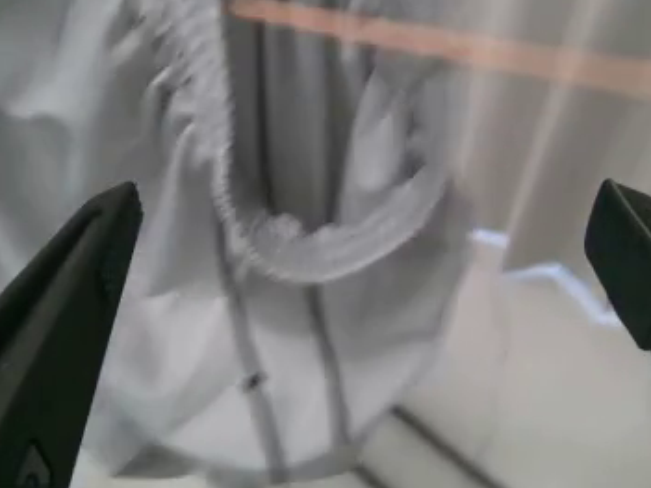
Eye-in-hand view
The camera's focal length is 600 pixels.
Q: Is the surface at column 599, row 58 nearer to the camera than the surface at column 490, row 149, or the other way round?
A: surface at column 599, row 58
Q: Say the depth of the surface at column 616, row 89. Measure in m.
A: 1.1
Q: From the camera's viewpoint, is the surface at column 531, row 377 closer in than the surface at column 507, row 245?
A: Yes
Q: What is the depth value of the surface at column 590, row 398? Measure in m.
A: 1.2
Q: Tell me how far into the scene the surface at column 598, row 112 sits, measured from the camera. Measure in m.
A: 1.1
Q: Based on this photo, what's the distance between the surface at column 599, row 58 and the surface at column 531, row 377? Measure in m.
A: 0.7
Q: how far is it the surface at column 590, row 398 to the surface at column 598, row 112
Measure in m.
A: 0.6
